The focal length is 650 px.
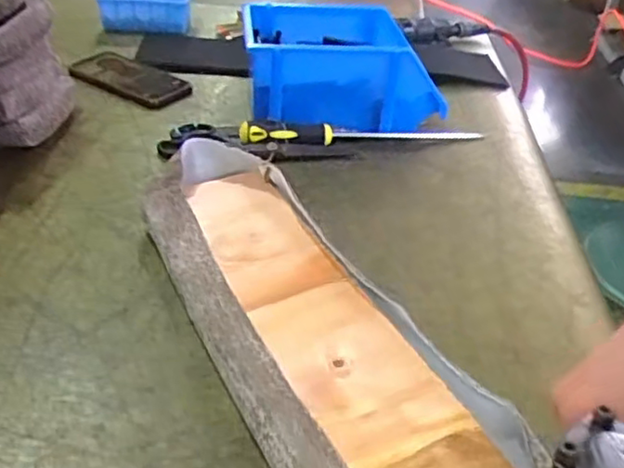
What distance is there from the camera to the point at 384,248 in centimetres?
63.5

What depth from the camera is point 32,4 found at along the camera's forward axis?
25.78 inches

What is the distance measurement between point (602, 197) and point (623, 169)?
230 millimetres

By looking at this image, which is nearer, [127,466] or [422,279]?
[127,466]

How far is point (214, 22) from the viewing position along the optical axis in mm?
1037

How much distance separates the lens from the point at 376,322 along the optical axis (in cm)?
50.3

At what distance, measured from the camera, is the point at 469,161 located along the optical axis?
2.536 feet

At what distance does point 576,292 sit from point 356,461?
30.1cm

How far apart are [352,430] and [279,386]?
0.057 meters

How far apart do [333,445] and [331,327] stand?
0.099 meters

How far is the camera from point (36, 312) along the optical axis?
52.2 centimetres

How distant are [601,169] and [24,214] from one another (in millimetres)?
2089

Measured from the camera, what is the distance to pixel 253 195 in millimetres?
617

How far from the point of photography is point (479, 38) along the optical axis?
1085 mm

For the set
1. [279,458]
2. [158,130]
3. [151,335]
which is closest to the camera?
[279,458]

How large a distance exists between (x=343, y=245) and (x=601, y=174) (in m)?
1.888

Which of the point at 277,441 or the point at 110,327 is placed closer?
the point at 277,441

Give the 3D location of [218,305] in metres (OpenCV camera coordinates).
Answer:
(-0.071, 0.055, 0.499)

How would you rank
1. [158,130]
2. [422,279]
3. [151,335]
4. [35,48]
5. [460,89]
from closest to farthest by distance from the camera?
1. [151,335]
2. [422,279]
3. [35,48]
4. [158,130]
5. [460,89]

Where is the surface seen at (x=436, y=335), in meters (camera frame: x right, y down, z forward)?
(0.105, 0.085, 0.548)

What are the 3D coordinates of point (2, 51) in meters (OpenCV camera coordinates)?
(-0.294, -0.173, 0.622)

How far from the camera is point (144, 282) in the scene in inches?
22.14

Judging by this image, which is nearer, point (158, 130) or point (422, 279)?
point (422, 279)
